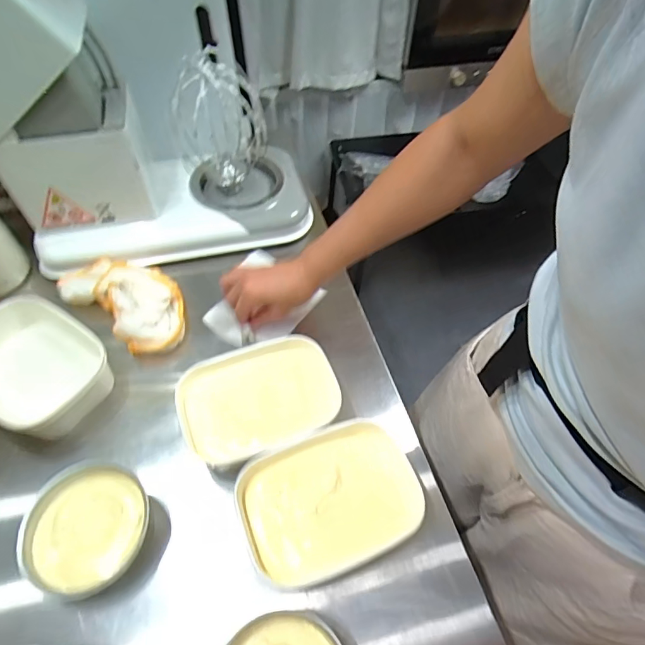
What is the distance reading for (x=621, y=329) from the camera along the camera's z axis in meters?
0.224

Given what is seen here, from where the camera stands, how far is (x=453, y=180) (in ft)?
1.331

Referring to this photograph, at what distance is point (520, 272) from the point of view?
5.151 ft

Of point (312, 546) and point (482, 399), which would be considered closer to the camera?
point (312, 546)

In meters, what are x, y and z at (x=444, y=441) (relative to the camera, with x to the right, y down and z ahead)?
(0.145, 0.141, 0.521)

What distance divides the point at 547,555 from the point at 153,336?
1.559 feet

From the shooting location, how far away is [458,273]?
156.6 centimetres

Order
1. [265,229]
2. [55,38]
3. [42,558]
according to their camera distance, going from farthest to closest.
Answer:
[265,229] > [55,38] > [42,558]

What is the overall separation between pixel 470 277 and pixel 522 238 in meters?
0.212

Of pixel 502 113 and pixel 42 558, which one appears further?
pixel 42 558

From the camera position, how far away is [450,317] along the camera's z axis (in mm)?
1571

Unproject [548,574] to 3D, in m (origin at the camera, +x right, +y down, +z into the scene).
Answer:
(0.210, 0.234, 0.408)

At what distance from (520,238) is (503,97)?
1.292 m

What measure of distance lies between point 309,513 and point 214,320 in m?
0.266

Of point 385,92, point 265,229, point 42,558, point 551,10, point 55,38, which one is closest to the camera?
point 551,10

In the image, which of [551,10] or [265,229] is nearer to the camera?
[551,10]

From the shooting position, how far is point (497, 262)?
1556 mm

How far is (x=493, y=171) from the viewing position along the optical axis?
394 millimetres

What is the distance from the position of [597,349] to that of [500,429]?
0.568 feet

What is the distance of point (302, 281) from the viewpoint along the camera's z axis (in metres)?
0.500

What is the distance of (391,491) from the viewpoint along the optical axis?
41.9 cm

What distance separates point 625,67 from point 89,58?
1.892 ft

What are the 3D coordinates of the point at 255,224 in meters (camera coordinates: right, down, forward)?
(-0.098, -0.145, 0.642)
